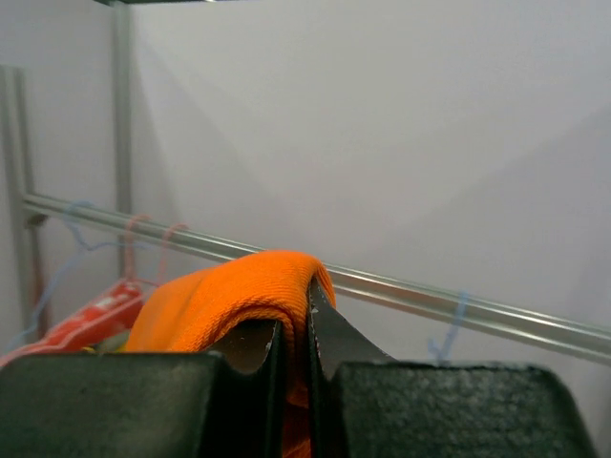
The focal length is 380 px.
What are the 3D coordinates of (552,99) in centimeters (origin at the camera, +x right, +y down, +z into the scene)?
(41.4, -22.2, 62.0)

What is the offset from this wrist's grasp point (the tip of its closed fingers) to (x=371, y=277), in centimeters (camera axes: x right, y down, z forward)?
(8.6, 3.6, 31.6)

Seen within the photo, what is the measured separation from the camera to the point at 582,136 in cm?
61.2

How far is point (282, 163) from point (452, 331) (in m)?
0.51

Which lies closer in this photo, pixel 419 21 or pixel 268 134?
pixel 419 21

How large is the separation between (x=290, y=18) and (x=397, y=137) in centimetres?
33.5

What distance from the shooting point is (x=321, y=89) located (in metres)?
0.77

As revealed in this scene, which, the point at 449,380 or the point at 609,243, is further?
the point at 609,243

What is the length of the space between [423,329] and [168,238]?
1.773 ft

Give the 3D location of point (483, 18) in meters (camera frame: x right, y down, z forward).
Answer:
(0.307, -0.368, 0.637)

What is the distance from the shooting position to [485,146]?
26.54 inches

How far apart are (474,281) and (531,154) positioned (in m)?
0.25

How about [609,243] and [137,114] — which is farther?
[137,114]

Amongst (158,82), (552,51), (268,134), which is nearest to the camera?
(552,51)

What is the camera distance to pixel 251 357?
2.86 inches

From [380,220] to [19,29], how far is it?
823mm

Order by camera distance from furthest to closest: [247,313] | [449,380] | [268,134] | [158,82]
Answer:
1. [158,82]
2. [268,134]
3. [247,313]
4. [449,380]

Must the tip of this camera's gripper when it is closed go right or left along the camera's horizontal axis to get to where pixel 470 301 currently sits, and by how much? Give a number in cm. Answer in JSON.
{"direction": "right", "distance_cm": 19.0}

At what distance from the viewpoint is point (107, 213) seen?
2.085 ft

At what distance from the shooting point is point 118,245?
3.564ft

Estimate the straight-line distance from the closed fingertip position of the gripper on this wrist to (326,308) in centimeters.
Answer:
4.4

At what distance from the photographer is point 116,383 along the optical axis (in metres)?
0.03

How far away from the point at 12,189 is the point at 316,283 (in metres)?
0.82

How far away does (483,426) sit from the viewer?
30mm

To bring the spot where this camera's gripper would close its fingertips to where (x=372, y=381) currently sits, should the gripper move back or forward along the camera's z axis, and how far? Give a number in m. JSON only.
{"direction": "back", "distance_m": 0.117}

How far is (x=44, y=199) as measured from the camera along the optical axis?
0.69 metres

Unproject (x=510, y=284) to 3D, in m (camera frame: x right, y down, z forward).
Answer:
(0.386, 0.099, 0.699)
